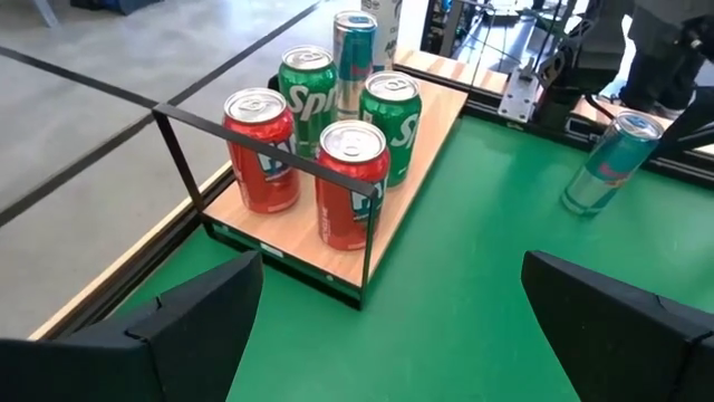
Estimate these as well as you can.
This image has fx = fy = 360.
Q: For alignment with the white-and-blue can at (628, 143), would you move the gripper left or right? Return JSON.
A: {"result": "right"}
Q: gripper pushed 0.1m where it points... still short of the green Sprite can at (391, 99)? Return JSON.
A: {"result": true}
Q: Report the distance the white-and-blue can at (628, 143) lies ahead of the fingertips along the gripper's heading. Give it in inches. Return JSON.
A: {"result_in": 12.0}
